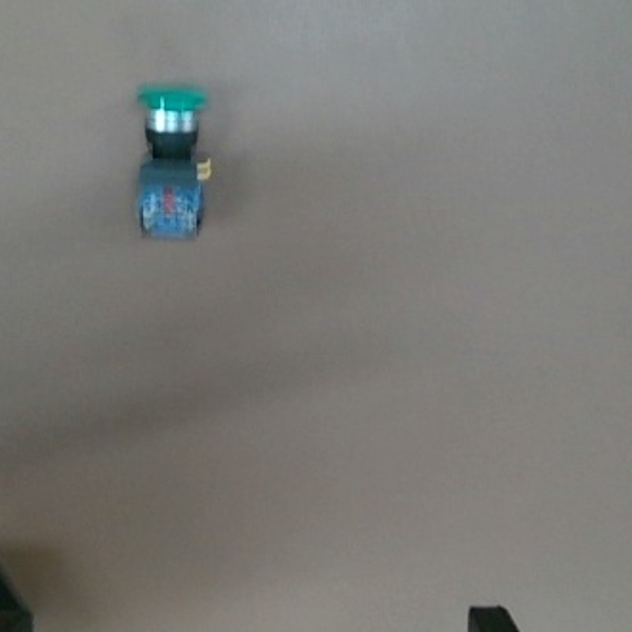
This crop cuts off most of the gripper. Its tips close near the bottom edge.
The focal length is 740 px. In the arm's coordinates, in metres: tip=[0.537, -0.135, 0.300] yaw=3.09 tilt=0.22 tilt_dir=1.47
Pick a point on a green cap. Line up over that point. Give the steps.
Green cap: pixel (153, 96)
Spot straight below the gripper: (283, 284)
Gap right in the picture ~ -0.070 m
Gap up in the picture ~ 0.111 m
Picture right, in the arm's axes = (cos(yaw), sin(yaw)) = (cos(3.09), sin(3.09)) = (-0.999, 0.052)
Picture up, in the arm's axes = (-sin(yaw), cos(yaw)) = (-0.052, -0.999)
Move = gap right * picture right + gap up * picture up = -0.070 * (-0.999, 0.052) + 0.111 * (-0.052, -0.999) = (0.064, -0.115) m
New position = tip + move = (0.537, -0.135) + (0.064, -0.115) = (0.601, -0.250) m
Length of the move = sqrt(0.064**2 + (-0.115)**2) = 0.132 m
Lined up before moving (within 0.02 m)? 0.132 >= 0.02, so no
